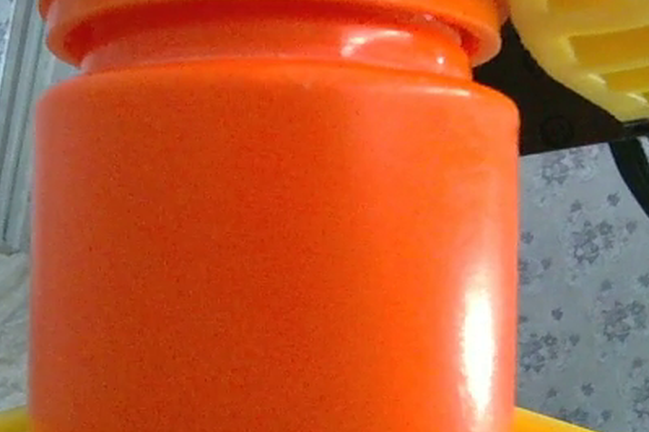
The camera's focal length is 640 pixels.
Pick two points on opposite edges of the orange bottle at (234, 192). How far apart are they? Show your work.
True size ≈ 4.6 cm
Endpoints: (36, 188), (516, 199)
Size in pixels = √((516 − 36)² + (199 − 188)²) = 480 px
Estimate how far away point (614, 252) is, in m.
0.62
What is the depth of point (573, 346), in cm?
65.1
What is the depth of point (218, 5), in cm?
5.4
